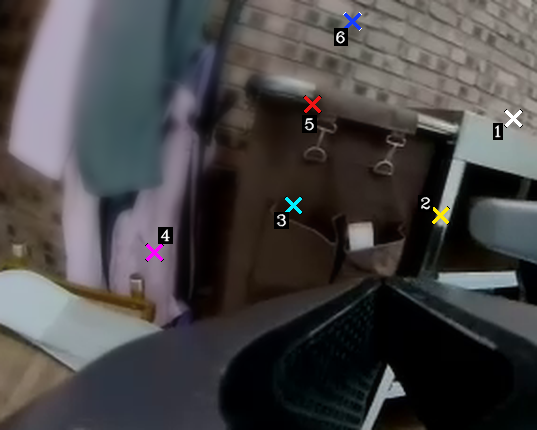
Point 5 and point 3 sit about 156 mm from each other.
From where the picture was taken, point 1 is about 800 mm away.
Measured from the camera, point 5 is 347 mm away.
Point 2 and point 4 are 520 mm apart.
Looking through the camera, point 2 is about 397 mm away.
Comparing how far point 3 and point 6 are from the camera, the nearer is point 3.
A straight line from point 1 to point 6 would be 781 mm long.
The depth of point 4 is 579 mm.
